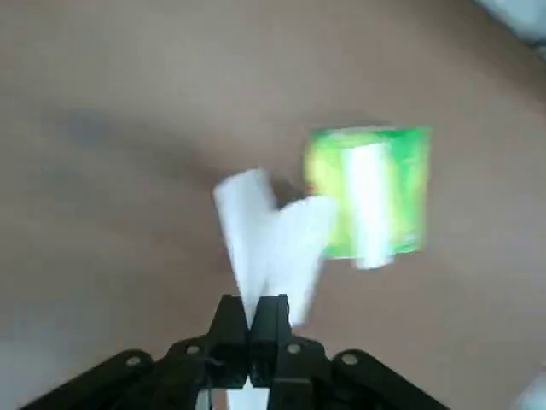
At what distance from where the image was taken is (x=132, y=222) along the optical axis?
13.70 inches

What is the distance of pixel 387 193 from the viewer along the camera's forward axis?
0.318 m

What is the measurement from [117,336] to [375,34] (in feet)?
1.427

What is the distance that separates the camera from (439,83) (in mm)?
361

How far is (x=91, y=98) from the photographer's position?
1.029 ft

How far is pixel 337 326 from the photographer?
1.372 feet

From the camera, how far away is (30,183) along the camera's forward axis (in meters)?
0.324

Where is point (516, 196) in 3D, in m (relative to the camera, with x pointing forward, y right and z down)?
(0.411, 0.303, -0.016)

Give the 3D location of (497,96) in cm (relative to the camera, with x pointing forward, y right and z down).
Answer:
(37.5, 25.5, -12.9)

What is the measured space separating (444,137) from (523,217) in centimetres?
16.1

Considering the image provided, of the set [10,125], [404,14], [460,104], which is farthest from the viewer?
[460,104]

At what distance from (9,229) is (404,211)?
40.1cm

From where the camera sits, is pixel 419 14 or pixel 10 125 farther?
pixel 419 14

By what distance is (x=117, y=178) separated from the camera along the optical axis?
0.335 metres

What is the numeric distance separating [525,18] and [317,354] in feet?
1.493

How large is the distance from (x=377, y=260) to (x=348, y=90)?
0.180 metres

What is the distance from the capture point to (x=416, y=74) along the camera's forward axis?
0.355m

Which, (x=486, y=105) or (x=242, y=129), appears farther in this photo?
(x=486, y=105)

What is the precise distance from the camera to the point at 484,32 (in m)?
0.355

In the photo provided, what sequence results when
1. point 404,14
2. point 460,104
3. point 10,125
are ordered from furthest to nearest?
point 460,104 → point 404,14 → point 10,125

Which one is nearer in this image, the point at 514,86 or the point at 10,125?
the point at 10,125

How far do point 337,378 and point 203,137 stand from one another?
11.32 inches

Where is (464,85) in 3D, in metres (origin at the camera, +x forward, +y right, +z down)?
(0.366, 0.211, -0.137)
